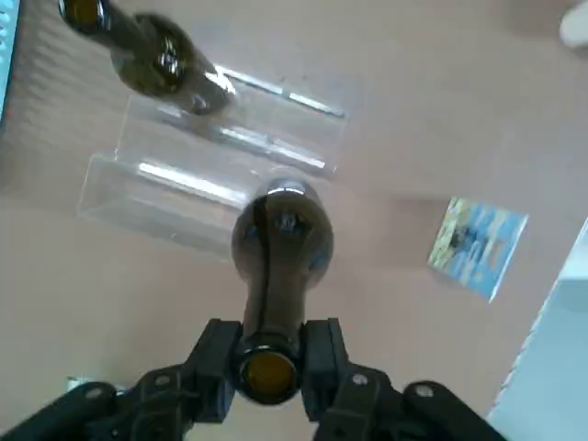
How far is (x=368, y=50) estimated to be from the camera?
548 millimetres

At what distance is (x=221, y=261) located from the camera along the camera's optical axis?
0.598 meters

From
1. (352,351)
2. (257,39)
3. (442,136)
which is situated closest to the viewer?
(257,39)

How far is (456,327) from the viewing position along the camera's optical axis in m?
0.648

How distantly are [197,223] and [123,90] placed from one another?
23.2cm

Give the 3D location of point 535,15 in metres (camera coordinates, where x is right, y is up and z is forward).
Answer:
(0.373, 0.328, 0.552)

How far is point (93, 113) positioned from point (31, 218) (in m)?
0.198

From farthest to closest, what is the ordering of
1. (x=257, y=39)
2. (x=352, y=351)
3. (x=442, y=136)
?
(x=352, y=351), (x=442, y=136), (x=257, y=39)

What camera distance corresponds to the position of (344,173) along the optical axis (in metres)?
0.582

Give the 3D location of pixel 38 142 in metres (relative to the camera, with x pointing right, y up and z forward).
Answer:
(-0.400, 0.126, 0.545)

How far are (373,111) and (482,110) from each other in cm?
18.1

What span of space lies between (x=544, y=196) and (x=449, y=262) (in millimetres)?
220

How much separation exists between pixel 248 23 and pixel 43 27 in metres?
0.298

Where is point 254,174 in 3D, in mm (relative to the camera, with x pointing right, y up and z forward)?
(-67, 81, 573)

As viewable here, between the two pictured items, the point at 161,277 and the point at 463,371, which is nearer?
the point at 161,277

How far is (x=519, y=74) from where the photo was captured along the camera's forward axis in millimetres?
568

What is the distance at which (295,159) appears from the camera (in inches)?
22.55

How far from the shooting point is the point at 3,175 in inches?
21.69

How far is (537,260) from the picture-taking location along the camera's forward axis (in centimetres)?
63.0

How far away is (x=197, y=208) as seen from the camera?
57.8 centimetres

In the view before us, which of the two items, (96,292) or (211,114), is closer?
(211,114)

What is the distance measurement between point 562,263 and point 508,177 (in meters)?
0.194

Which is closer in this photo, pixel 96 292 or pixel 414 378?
pixel 96 292
